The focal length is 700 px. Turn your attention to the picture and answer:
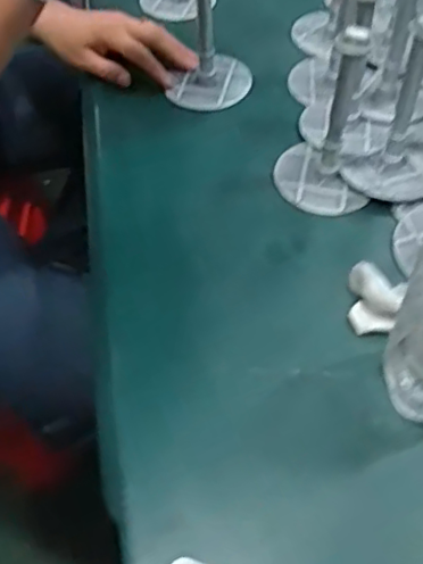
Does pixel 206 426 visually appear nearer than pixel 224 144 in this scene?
Yes

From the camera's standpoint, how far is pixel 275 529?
0.463m

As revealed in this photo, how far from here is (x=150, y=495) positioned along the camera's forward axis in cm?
47.9

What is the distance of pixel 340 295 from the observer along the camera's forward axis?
571mm

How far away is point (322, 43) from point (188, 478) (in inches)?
21.01

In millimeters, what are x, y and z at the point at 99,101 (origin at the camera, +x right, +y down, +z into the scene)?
(-122, -196, 739)

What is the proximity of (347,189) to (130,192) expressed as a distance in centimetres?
20.4

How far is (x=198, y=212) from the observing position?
0.636 meters

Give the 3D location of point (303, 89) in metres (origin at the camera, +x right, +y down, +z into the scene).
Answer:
(0.100, -0.210, 0.743)

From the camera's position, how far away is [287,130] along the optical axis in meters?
0.692

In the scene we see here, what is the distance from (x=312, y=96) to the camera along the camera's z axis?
724 mm

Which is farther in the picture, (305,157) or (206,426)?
(305,157)

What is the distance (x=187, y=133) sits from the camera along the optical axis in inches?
27.43

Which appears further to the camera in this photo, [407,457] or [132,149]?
[132,149]

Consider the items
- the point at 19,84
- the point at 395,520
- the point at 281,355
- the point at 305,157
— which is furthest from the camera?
the point at 19,84

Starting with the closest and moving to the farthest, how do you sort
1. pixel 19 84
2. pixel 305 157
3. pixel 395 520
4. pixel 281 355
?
pixel 395 520 < pixel 281 355 < pixel 305 157 < pixel 19 84

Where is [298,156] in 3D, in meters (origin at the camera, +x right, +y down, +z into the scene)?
(0.084, -0.121, 0.664)

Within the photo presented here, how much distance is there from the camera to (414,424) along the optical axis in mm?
504

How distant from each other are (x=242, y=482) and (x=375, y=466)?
90mm

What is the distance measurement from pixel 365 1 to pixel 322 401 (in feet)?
1.124

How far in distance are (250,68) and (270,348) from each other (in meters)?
0.360

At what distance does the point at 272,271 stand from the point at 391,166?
0.526 feet

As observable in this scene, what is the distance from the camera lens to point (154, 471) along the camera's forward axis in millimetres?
489
